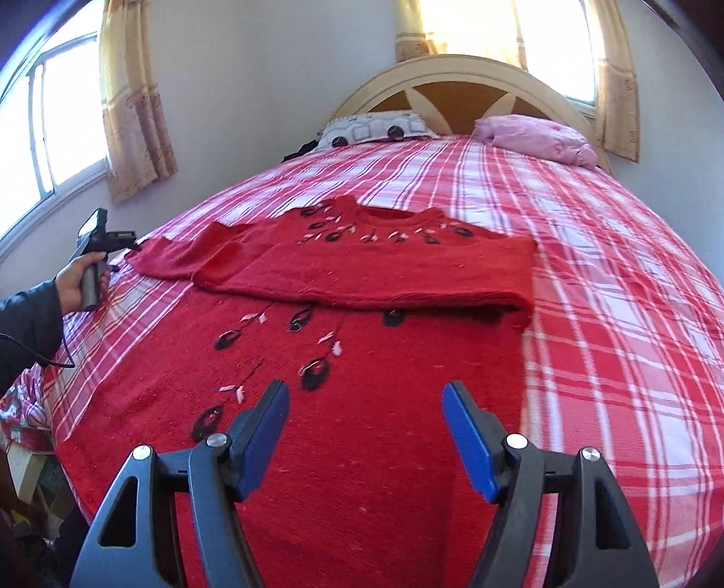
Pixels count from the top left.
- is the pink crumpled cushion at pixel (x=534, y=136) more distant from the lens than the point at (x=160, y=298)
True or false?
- True
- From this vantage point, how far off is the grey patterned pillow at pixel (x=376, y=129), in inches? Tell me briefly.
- I'd estimate 45.1 in.
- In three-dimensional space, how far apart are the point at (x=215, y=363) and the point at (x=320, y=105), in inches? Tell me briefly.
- Around 80.5 in.
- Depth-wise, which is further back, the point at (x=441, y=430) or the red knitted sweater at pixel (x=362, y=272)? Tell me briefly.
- The red knitted sweater at pixel (x=362, y=272), I'd say.
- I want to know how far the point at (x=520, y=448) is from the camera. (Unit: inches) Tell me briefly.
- Approximately 2.6 in.
